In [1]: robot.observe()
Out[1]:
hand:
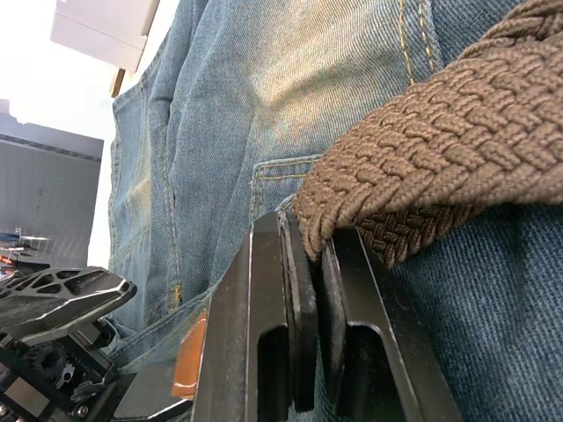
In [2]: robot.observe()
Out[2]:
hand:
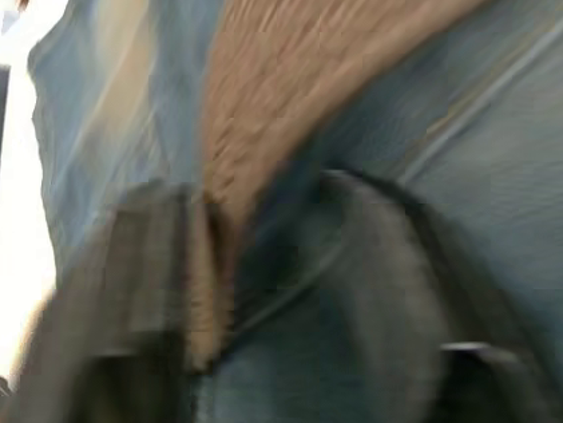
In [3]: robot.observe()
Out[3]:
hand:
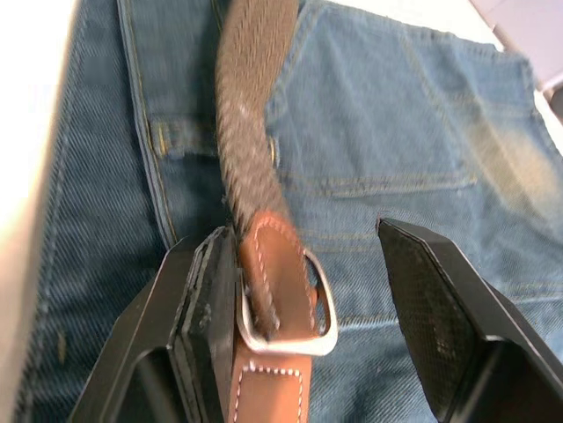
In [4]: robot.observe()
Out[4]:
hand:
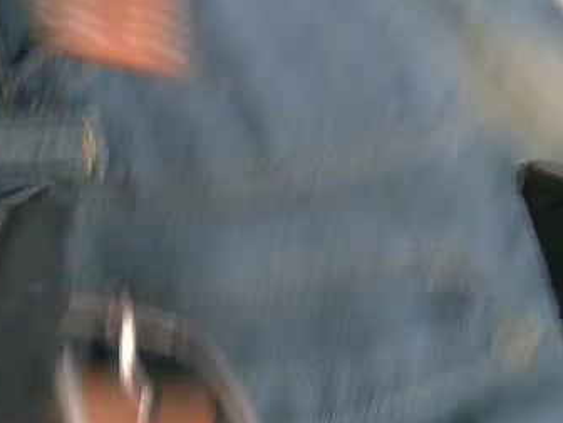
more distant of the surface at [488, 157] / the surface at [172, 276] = The surface at [488, 157]
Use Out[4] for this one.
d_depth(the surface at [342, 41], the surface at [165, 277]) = 4.0 inches
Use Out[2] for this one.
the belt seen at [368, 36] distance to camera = 3.3 inches
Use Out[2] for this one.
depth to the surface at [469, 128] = 3.3 inches
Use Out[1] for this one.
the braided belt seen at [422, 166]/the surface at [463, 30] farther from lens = The surface at [463, 30]
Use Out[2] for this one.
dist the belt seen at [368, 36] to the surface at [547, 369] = 2.1 inches
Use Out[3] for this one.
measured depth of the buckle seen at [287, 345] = 3.5 inches
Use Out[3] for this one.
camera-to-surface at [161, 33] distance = 6.1 inches
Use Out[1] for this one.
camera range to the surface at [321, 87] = 5.0 inches
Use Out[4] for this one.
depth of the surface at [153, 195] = 6.3 inches
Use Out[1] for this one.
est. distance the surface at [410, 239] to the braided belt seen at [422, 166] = 1.0 inches
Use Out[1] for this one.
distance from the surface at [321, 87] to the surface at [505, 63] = 2.8 inches
